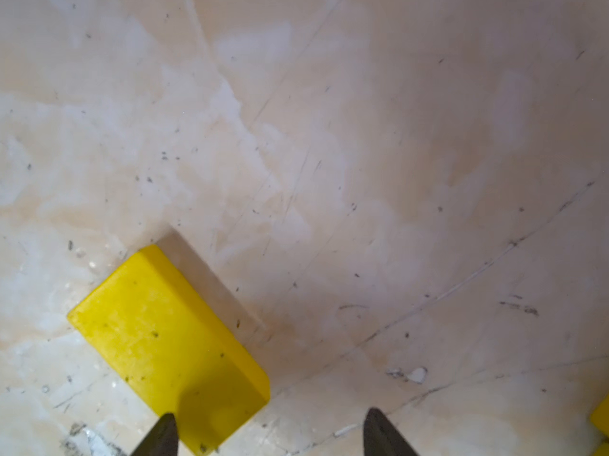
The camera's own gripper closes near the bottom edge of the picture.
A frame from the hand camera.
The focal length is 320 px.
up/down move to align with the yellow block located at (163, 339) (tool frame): up 0.9 inches
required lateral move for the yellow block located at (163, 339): left
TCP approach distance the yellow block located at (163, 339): 0.6 inches
